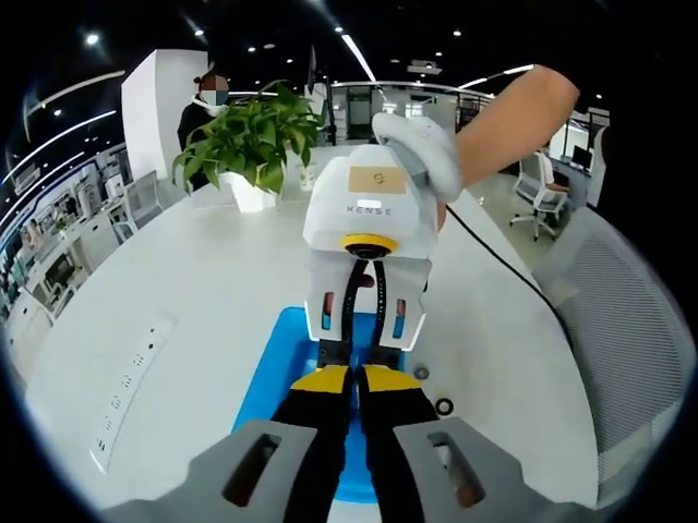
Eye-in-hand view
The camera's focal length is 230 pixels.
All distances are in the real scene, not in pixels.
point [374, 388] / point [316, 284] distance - 0.090 meters
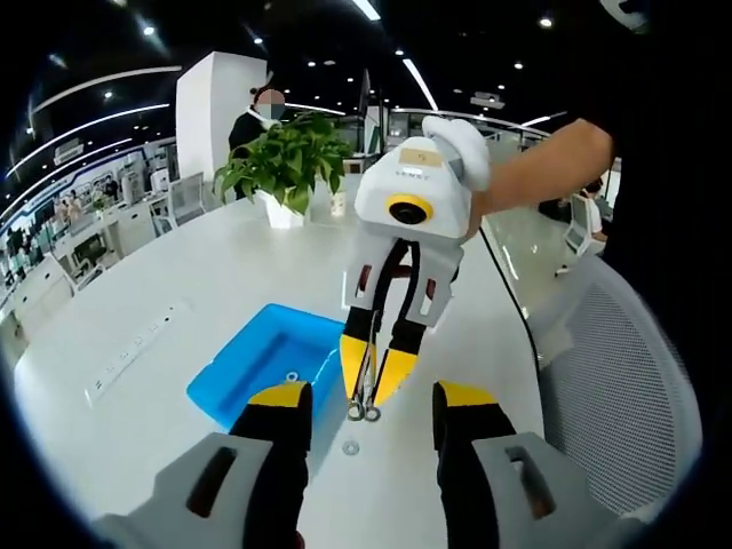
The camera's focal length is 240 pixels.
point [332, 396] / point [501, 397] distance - 0.199 meters
